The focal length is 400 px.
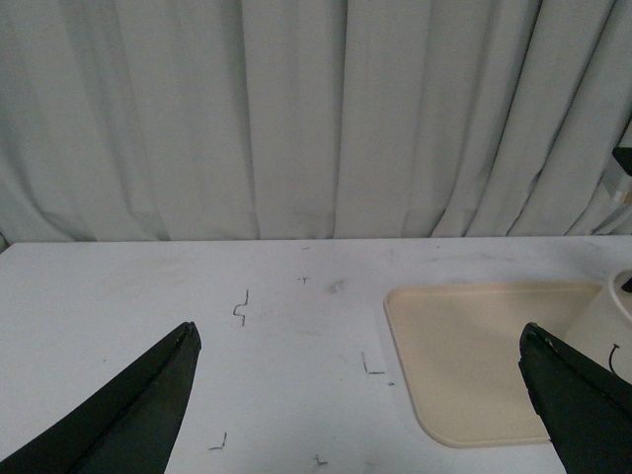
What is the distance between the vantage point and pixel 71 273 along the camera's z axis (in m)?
0.561

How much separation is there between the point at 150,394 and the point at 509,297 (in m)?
0.519

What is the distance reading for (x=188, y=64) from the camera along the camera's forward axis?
1.501 feet

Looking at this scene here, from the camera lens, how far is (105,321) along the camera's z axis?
1.552ft

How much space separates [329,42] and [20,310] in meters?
0.499

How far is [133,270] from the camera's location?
564 mm

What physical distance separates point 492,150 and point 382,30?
22.8cm

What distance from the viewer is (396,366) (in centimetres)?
41.0

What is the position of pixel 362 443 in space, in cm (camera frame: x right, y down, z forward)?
(4.1, 17.3, 33.7)

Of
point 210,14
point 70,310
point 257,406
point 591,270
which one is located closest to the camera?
point 257,406

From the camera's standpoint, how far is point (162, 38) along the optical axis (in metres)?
0.438

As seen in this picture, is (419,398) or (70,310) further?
(70,310)

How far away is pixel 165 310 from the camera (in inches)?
19.29

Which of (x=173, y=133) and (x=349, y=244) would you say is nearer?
(x=173, y=133)

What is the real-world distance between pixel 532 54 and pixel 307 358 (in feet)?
1.425

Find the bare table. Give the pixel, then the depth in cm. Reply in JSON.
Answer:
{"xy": [118, 287], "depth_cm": 53.0}

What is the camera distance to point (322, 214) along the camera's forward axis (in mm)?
594

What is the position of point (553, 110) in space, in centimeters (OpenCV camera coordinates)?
(30.1, -16.8, 49.4)
